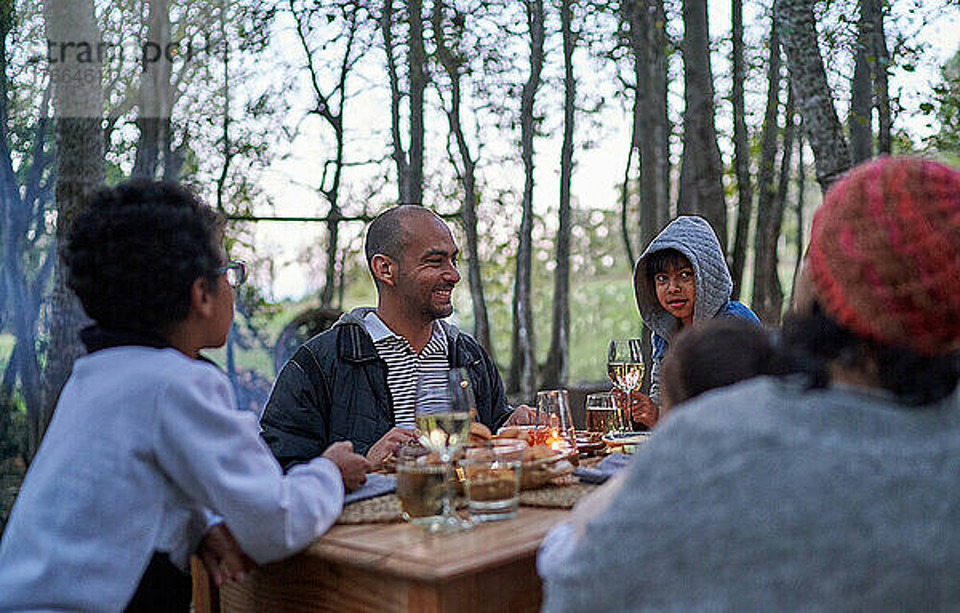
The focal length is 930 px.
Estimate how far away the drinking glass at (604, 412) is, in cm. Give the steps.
Edges: (604, 391), (604, 434)
True span ≈ 12.7 cm
Apparent span = 434 - 391 = 43 px
Distance = focal length × true span / apparent span = 930 × 12.7 / 43 = 274.7 cm
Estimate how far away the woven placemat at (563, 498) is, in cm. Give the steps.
Edges: (520, 494), (598, 487)
True span ≈ 17.6 cm
Apparent span = √((598 - 520)² + (494 - 487)²) = 78 px
Distance = focal length × true span / apparent span = 930 × 17.6 / 78 = 209.8 cm
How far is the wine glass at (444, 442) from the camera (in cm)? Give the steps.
Edges: (444, 368), (444, 531)
True span ≈ 33.5 cm
Apparent span = 531 - 368 = 163 px
Distance = focal length × true span / apparent span = 930 × 33.5 / 163 = 191.1 cm
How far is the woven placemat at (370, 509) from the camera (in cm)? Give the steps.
Edges: (338, 519), (402, 511)
True span ≈ 13.9 cm
Apparent span = √((402 - 338)² + (519 - 511)²) = 64 px
Distance = focal length × true span / apparent span = 930 × 13.9 / 64 = 202.0 cm
